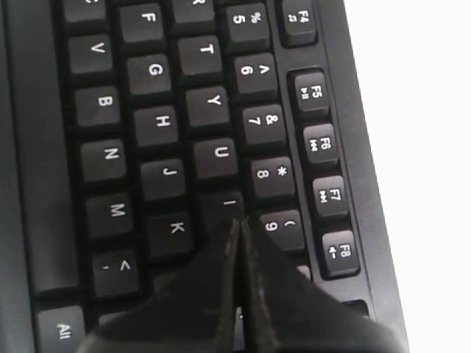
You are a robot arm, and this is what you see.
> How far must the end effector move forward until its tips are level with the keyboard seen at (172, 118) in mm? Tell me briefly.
I'd say 26 millimetres.
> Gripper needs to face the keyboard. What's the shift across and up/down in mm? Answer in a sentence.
The move is 23 millimetres to the left and 43 millimetres up.
